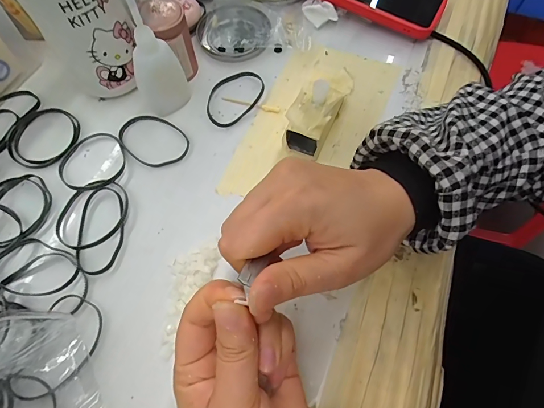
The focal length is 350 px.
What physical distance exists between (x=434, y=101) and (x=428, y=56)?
2.44 inches

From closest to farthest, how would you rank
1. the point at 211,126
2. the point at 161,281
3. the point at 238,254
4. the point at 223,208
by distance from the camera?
1. the point at 238,254
2. the point at 161,281
3. the point at 223,208
4. the point at 211,126

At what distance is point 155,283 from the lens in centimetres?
27.0

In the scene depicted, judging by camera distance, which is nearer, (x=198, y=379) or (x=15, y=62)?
(x=198, y=379)

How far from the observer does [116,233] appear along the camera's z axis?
0.28 metres

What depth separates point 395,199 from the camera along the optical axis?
206mm

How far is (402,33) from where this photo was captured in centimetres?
37.3

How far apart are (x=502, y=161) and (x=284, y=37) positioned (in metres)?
0.24

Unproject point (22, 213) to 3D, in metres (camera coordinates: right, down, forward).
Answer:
(-0.209, 0.008, 0.293)

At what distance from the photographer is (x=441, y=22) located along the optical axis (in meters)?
0.38

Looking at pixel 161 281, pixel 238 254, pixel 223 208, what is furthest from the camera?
pixel 223 208

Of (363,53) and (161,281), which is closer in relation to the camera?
(161,281)

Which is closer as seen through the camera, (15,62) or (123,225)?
(123,225)

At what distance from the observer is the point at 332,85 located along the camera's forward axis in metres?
0.31

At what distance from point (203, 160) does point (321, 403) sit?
0.702ft

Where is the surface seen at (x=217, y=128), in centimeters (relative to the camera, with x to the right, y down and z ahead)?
(-5.2, -7.2, 33.3)

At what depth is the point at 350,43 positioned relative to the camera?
40.1 centimetres

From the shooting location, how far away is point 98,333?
25.0 cm

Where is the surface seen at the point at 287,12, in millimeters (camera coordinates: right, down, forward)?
(17, -213, 391)

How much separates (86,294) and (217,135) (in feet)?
0.57

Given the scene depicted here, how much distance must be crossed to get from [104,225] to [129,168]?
57 mm

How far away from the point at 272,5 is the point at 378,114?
0.18 meters

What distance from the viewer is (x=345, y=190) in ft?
0.64
